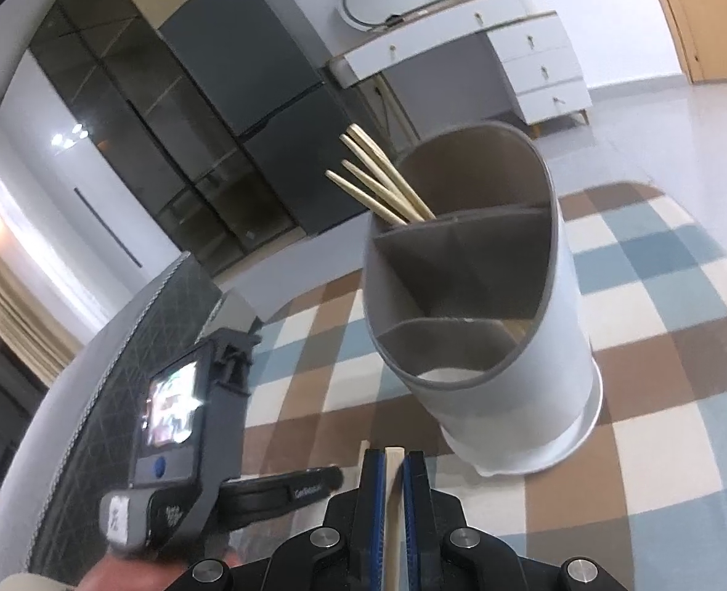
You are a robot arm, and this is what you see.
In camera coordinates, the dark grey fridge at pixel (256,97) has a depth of 58.6 inches.
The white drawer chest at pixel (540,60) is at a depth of 49.8 inches.
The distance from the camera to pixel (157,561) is 4.3 inches.
